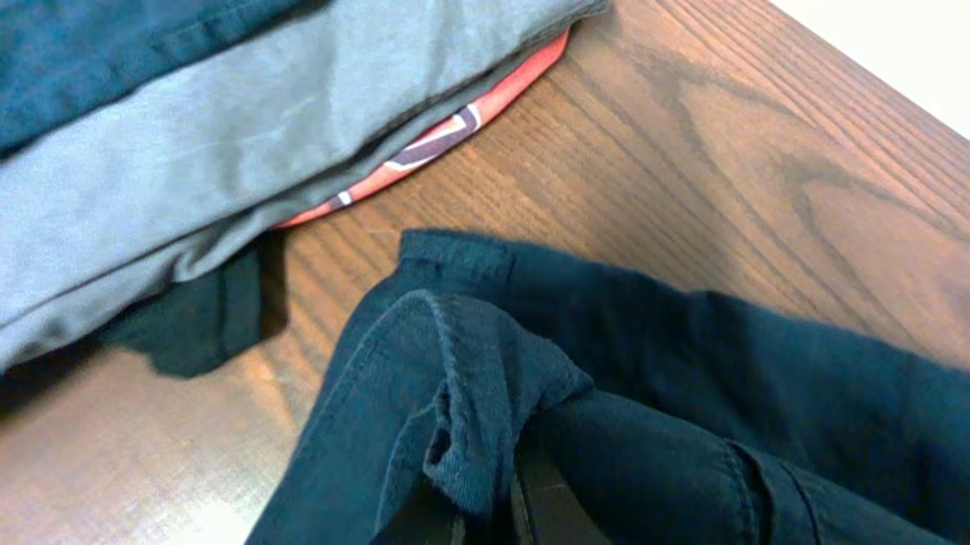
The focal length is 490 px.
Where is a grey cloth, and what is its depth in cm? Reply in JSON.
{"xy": [143, 191], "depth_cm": 16.5}
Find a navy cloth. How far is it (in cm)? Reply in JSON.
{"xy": [763, 430], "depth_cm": 19.9}
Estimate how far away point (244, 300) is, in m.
0.184
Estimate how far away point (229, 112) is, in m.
0.182
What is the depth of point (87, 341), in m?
0.186
